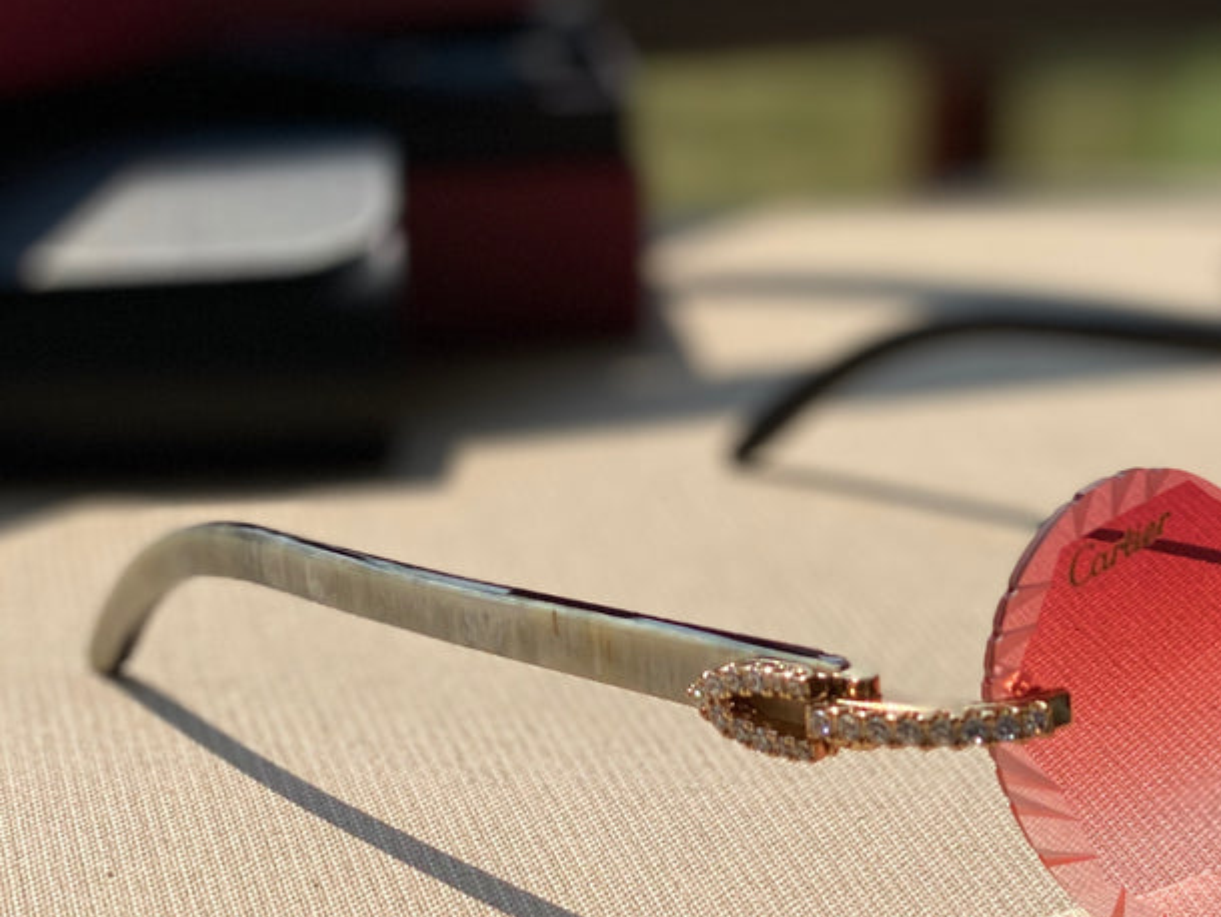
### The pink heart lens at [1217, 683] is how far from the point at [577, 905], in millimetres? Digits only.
74

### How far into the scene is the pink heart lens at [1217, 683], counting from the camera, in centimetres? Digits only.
30

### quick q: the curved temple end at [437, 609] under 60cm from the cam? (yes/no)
Yes.

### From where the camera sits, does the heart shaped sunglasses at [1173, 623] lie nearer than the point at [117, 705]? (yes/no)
Yes.

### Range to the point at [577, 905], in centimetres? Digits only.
31

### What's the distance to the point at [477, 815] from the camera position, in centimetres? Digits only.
33

